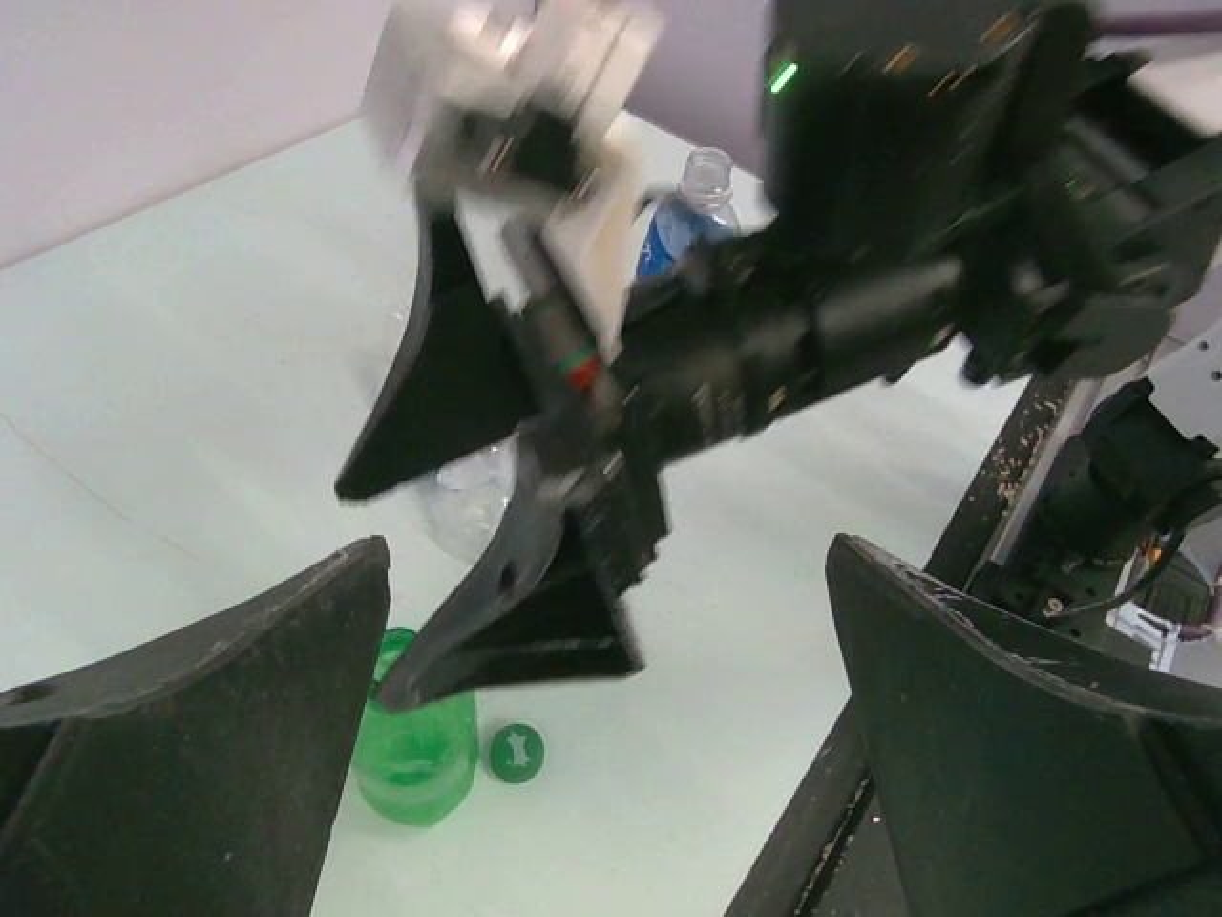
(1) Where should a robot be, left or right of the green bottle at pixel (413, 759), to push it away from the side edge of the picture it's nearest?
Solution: Left
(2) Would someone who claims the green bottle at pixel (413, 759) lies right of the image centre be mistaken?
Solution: Yes
